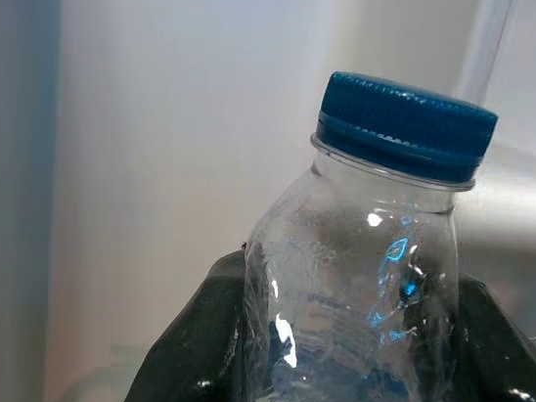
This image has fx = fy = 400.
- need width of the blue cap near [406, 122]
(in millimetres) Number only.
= 14
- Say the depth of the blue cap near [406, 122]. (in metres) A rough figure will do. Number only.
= 0.06
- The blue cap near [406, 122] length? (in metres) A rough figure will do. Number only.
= 0.03
